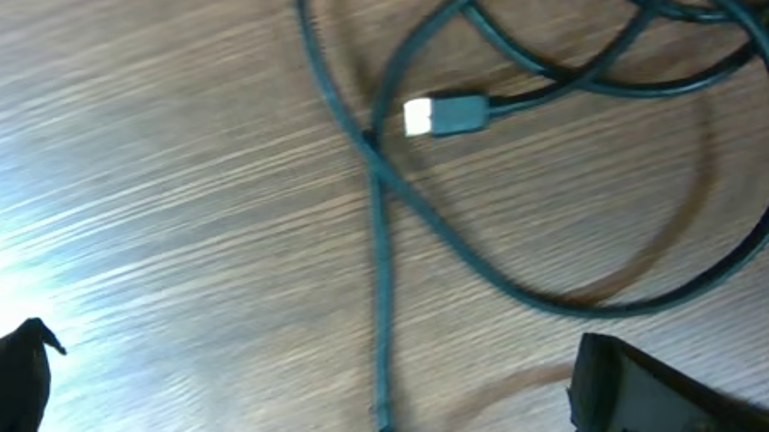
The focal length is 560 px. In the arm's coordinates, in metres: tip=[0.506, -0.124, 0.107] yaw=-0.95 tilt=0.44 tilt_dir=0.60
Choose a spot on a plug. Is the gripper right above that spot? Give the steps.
Plug: at (449, 115)
Spot straight below the gripper: (318, 255)
Gap right in the image ~ 0.045 m
Gap up in the image ~ 0.051 m
Image right, in the arm's axes = (cos(yaw), sin(yaw)) = (cos(-0.95), sin(-0.95)) = (0.582, -0.813)
Image up, in the arm's axes = (-sin(yaw), cos(yaw)) = (0.813, 0.582)
Move = gap right * image right + gap up * image up = 0.045 * (0.582, -0.813) + 0.051 * (0.813, 0.582) = (0.068, -0.007) m
Target = tip + move = (0.506, -0.124) + (0.068, -0.007) = (0.574, -0.131) m
Distance to move = sqrt(0.068**2 + (-0.007)**2) = 0.068 m
Lined up (within 0.02 m)? 0.068 >= 0.02, so no
